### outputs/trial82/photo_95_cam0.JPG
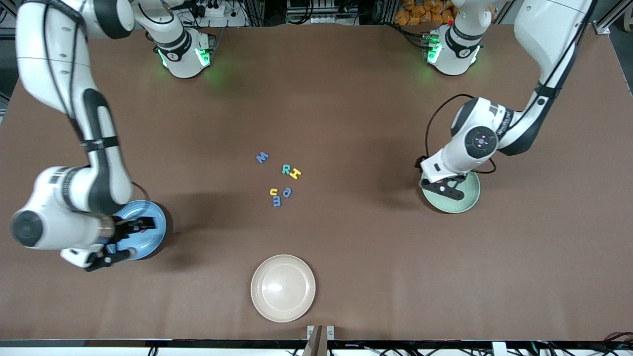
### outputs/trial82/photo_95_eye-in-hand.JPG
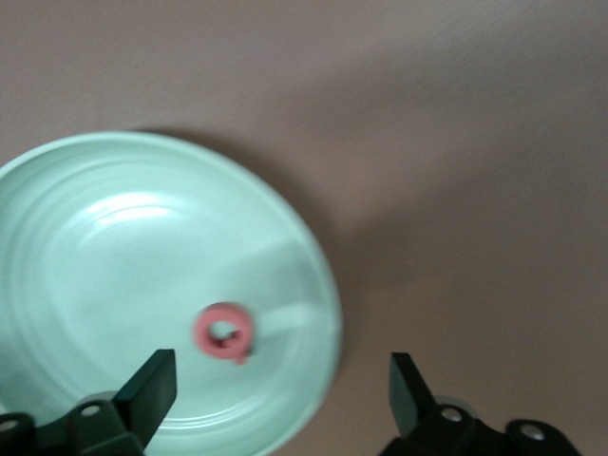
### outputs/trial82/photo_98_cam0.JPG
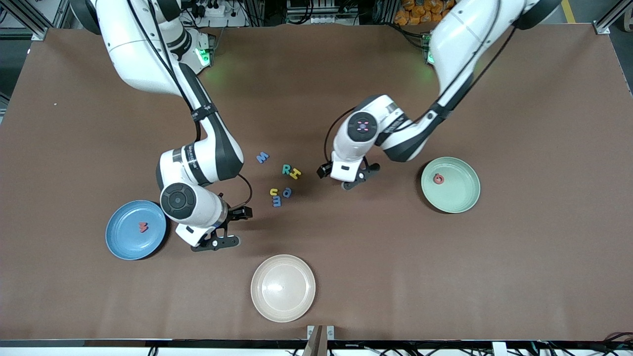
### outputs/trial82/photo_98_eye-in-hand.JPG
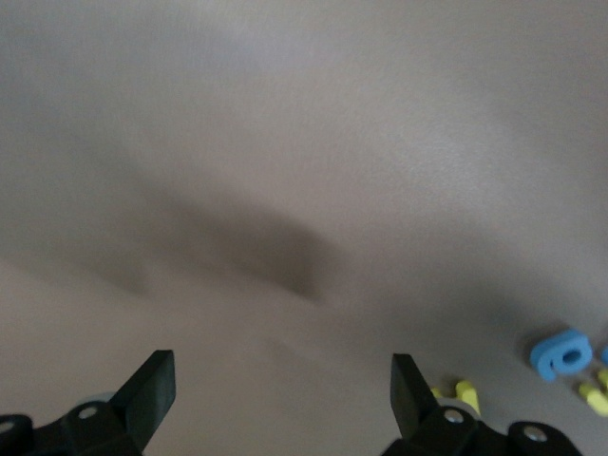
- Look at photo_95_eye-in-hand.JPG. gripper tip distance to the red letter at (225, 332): 6 cm
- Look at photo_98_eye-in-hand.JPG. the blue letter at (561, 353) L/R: right
